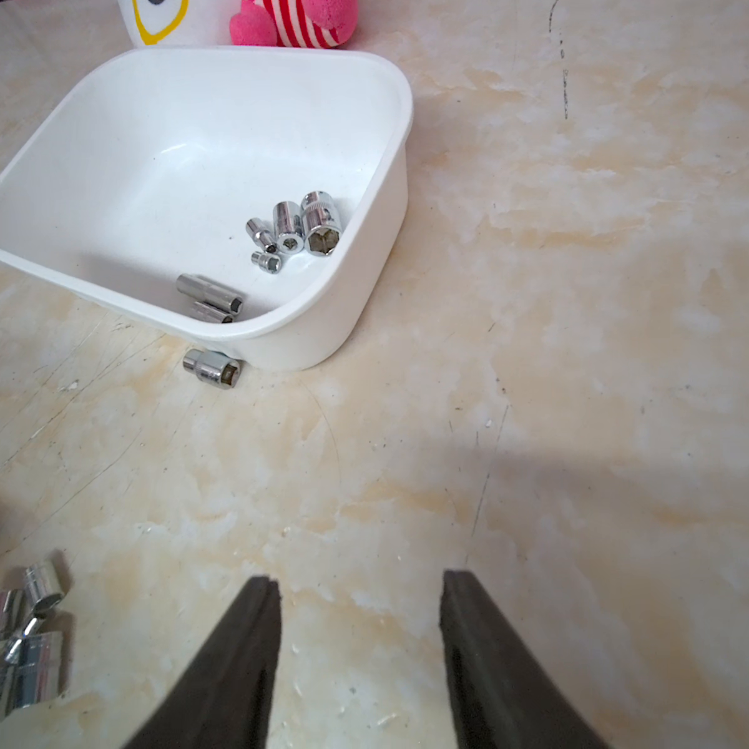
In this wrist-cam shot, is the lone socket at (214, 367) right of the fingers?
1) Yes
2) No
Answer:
2
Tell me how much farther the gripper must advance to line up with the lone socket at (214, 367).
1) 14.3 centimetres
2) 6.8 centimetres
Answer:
1
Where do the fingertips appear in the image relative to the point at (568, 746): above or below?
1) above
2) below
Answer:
1
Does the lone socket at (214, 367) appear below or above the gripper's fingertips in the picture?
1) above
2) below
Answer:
1
